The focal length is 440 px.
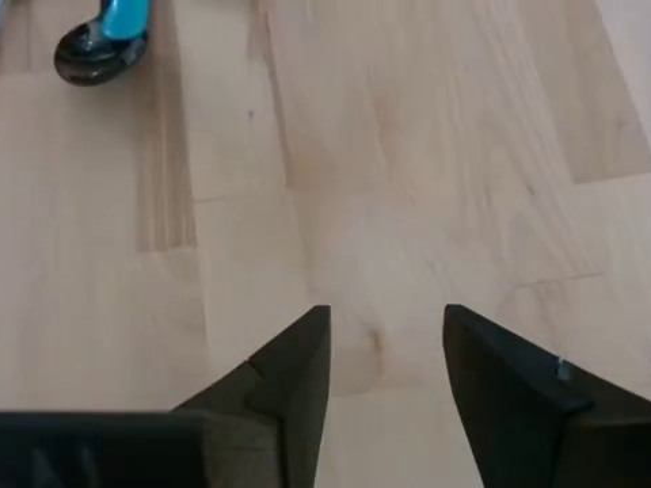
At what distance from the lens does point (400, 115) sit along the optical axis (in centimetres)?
22.1

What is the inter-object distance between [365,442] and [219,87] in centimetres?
18.0

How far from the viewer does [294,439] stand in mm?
67

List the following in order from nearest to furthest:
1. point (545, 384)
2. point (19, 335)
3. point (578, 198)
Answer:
point (545, 384)
point (19, 335)
point (578, 198)

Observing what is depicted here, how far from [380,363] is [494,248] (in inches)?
3.01

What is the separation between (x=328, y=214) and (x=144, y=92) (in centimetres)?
11.0

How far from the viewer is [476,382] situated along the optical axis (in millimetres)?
84

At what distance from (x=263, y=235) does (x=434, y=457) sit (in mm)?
121

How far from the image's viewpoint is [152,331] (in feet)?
0.627

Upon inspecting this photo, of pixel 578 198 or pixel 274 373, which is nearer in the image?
pixel 274 373

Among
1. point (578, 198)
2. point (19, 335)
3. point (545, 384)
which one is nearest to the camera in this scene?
point (545, 384)

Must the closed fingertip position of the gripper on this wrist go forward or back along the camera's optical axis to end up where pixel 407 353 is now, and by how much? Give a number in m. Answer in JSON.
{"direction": "forward", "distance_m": 0.083}

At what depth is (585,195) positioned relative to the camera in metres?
0.213

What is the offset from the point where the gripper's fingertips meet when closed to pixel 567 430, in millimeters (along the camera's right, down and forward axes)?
(17, 5, -53)

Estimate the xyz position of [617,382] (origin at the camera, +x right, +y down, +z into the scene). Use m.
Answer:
(0.131, 0.062, 0.191)

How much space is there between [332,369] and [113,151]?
0.144 meters

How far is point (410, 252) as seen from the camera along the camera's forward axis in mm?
203

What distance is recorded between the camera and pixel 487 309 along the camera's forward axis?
197mm

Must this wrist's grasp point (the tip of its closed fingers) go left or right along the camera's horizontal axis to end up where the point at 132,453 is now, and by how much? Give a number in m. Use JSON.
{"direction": "left", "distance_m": 0.031}

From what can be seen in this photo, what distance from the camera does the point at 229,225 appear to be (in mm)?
204

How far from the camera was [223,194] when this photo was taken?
0.208 m

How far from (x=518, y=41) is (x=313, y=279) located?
172 mm

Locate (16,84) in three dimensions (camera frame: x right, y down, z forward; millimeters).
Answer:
(-150, -78, 219)

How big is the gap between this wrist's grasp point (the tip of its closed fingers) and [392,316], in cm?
8.9

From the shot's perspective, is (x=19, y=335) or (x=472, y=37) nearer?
(x=19, y=335)

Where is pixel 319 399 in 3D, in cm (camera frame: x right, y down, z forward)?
(-0.1, 3.1, 8.7)

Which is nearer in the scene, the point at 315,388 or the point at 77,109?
the point at 315,388
